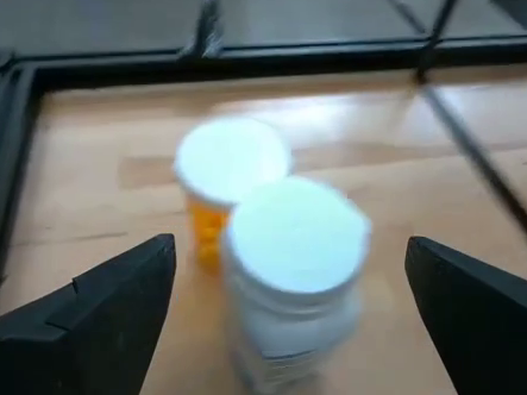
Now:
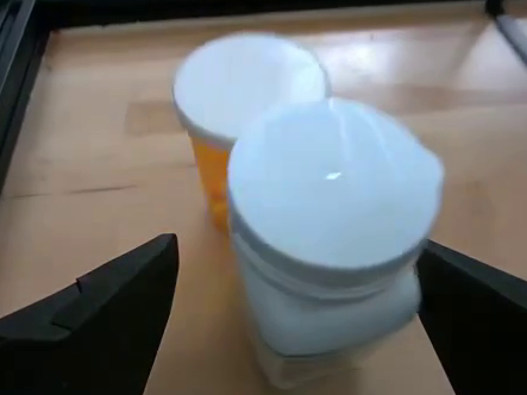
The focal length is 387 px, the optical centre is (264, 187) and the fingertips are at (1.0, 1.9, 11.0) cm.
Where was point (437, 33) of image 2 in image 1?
[376, 98]
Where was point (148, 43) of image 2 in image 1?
[133, 105]
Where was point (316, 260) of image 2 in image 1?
[290, 290]
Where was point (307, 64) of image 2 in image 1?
[277, 147]
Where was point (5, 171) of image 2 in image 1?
[13, 221]
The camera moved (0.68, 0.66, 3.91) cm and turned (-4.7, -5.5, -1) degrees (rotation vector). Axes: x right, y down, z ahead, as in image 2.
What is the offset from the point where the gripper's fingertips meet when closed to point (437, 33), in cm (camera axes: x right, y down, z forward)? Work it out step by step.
Match in image 1: (376, 98)
Lens distortion: small
With the camera's turn undone = (376, 98) rotated by (4.7, 5.5, 1) degrees = (423, 63)
Disparity in y = 63 - 33 = 30 px
Pixels from centre = 63 - 187 = -124 px
Depth = (focal length * move down - pixels from centre * move ahead) / disparity = (387 * 0.66 - (-124) * 3.91) / 30 = (255.42 - (-484.84)) / 30 = 740.26 / 30 = 24.7 cm
Right of the camera ≈ 11.2 cm
Down from the camera ≈ -9.9 cm
From the fingertips = (right, down, depth) - fingertips = (11.2, -9.9, 24.7) - (1.0, 1.9, 11.0) = (10.2, -11.8, 13.7) cm
Would the fingertips close on that exact spot? no
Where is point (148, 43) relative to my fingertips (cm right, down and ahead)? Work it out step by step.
Match in image 1: (133, 105)
Lens distortion: small
With the camera's turn undone = (133, 105) rotated by (4.7, 5.5, 1) degrees = (173, 72)
Disparity in y = 72 - 43 = 29 px
Pixels from centre = 72 - 187 = -115 px
Depth = (focal length * move down - pixels from centre * move ahead) / disparity = (387 * 0.66 - (-115) * 3.91) / 29 = (255.42 - (-449.65)) / 29 = 705.07 / 29 = 24.3 cm
Right of the camera = (x - centre x) * depth / focal length = (148 - 264) * 24.3 / 387 = -7.3 cm
Down from the camera = (y - centre y) * depth / focal length = (43 - 187) * 24.3 / 387 = -9.0 cm
From the fingertips = (right, down, depth) - fingertips = (-7.3, -9.0, 24.3) - (1.0, 1.9, 11.0) = (-8.3, -10.9, 13.3) cm
Would the fingertips close on that exact spot? no
